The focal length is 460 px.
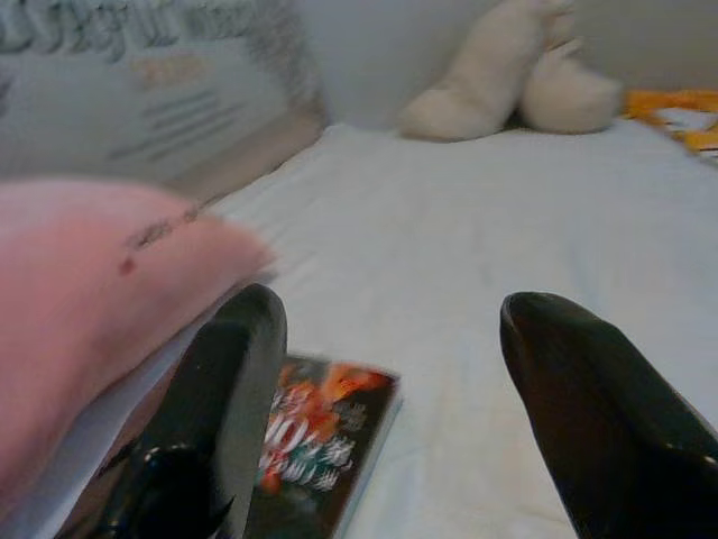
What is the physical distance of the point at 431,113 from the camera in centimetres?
97.3

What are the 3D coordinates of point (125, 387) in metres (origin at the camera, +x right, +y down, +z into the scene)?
(-0.173, 0.089, 0.341)

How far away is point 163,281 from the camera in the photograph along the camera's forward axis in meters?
0.379

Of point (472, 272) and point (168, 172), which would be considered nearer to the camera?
point (472, 272)

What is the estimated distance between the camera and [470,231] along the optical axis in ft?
1.813

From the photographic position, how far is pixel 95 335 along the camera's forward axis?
0.323 meters

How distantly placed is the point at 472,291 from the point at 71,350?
1.088 ft

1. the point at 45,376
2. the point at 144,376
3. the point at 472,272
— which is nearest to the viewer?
the point at 45,376

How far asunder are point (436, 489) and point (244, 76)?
865 millimetres

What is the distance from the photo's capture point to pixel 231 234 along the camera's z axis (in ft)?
1.524

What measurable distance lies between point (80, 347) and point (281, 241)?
27.7 centimetres

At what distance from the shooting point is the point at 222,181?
0.778m

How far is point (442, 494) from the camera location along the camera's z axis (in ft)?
0.819

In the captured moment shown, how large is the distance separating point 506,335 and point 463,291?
341 mm

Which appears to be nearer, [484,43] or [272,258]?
[272,258]

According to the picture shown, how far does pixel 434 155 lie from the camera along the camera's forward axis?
84.5 centimetres

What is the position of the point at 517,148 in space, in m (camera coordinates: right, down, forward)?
(0.299, -0.224, 0.836)

